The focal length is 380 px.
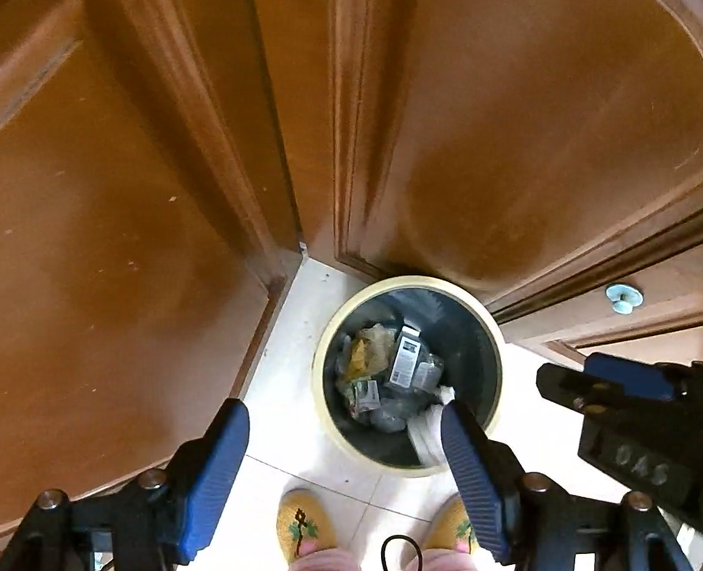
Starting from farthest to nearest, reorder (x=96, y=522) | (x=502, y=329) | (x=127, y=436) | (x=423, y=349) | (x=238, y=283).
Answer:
1. (x=423, y=349)
2. (x=502, y=329)
3. (x=238, y=283)
4. (x=127, y=436)
5. (x=96, y=522)

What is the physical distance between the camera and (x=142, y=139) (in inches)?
5.54

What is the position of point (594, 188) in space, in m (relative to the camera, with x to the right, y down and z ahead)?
(0.158, -0.066, 0.202)

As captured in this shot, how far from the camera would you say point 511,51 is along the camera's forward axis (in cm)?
14.4

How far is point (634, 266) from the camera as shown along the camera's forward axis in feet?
0.79

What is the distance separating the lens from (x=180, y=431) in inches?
13.15

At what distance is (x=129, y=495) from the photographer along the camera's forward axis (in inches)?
2.42

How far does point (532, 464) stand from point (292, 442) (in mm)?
484

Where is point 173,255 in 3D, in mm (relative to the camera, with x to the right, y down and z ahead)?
(-111, -20, 216)

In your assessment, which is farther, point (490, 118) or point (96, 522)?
point (490, 118)

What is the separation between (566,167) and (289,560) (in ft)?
2.28

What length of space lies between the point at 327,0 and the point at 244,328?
365mm

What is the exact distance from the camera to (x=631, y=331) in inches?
15.21

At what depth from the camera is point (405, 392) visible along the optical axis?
63.6 centimetres

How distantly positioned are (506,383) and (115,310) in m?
0.43

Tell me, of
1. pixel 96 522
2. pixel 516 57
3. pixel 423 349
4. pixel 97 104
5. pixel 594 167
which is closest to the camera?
pixel 96 522

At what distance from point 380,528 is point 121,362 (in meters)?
0.60

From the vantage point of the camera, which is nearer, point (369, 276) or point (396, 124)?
point (396, 124)

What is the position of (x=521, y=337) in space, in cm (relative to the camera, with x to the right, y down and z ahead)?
(26.5, 7.7, 53.7)

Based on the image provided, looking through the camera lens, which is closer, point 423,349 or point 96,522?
point 96,522

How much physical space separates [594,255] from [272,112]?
0.28 metres

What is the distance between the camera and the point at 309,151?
312 mm

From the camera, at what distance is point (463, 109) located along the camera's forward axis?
20.0cm
